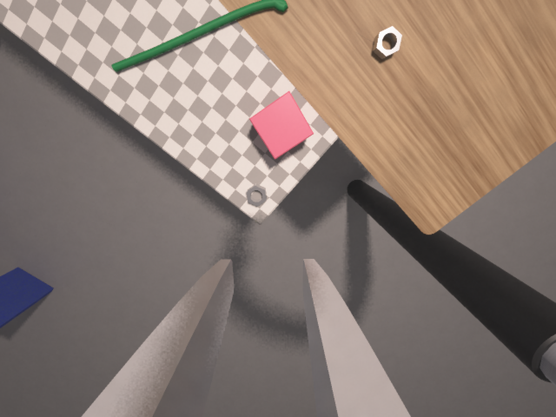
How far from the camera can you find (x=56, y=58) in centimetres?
22.6

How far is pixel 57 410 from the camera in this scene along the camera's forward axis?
1.63 metres

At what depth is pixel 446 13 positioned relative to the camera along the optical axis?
213 millimetres

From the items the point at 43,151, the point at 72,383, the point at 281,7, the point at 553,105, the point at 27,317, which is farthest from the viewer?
the point at 72,383

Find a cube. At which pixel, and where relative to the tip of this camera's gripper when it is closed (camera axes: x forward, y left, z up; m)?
(281, 125), offset (0.094, -0.008, 0.098)

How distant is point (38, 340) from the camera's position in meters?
1.45

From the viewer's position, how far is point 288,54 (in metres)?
0.22

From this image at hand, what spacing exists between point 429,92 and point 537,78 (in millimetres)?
97

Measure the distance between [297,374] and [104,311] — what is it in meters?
1.18

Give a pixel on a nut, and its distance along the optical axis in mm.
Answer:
[255,201], 259 mm

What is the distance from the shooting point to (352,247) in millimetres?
1249

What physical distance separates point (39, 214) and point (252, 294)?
112.4 centimetres

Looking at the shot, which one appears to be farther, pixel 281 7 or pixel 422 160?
pixel 422 160

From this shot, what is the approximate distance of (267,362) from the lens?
148.7 centimetres

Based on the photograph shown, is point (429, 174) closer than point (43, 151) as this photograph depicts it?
Yes

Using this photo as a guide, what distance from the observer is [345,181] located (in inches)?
45.12

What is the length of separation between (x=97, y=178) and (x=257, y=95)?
48.47 inches

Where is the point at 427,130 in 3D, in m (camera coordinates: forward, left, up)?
(0.242, -0.147, 0.076)

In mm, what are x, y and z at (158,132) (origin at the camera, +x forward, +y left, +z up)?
(245, 118, 75)
